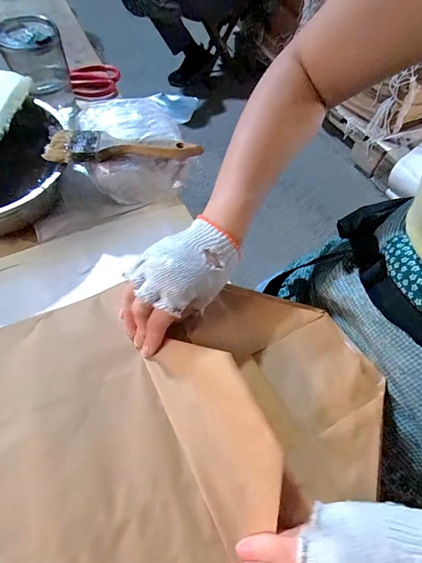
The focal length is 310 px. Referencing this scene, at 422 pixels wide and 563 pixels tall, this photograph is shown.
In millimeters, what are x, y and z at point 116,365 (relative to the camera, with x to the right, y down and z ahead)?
(-92, 82, 306)

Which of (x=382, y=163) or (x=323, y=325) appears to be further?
(x=382, y=163)

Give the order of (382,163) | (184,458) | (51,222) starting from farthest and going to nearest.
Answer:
(382,163) > (51,222) > (184,458)

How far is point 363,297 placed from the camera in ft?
1.00

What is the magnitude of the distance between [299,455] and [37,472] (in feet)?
0.70

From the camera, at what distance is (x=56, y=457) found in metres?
0.26

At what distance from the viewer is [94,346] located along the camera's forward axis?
0.31 meters

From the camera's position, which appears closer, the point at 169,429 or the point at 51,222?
the point at 169,429

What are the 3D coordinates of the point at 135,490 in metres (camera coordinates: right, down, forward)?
(-0.062, 0.170, 0.255)

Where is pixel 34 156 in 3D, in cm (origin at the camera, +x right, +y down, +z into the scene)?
(-22.2, -15.6, 39.5)

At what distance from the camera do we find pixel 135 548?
0.785 ft

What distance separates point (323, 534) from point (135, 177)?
1.205 ft

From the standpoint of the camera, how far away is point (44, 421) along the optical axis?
270 mm

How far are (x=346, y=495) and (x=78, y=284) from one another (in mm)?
326

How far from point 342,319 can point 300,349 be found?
0.06 m

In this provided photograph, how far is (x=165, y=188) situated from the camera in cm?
39.7

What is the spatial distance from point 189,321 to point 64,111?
41.0 cm

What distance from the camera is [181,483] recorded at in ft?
0.86

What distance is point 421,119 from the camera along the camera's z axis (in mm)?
1355

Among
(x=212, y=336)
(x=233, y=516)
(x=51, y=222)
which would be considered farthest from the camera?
(x=51, y=222)

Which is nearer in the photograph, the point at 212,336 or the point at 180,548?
the point at 180,548

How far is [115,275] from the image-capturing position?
0.36m

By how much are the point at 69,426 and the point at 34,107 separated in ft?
1.26
